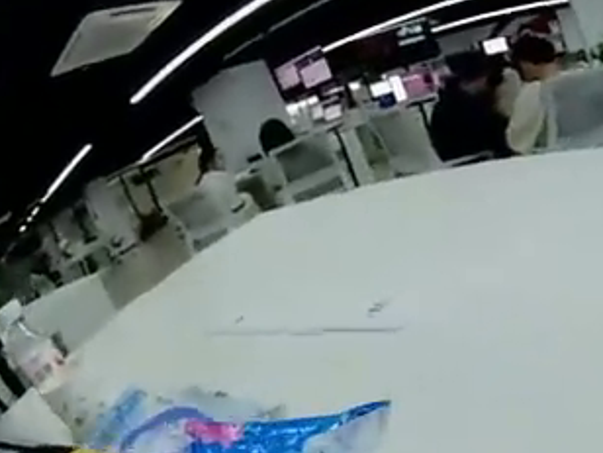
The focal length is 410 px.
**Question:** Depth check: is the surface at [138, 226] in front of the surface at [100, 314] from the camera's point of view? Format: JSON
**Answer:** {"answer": false}

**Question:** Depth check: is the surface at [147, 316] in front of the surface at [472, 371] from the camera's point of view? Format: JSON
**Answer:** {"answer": false}

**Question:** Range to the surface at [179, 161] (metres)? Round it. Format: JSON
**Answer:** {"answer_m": 5.4}

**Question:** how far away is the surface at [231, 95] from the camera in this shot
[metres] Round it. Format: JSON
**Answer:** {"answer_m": 5.5}

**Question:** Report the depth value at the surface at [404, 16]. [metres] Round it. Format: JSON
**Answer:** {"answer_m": 5.1}

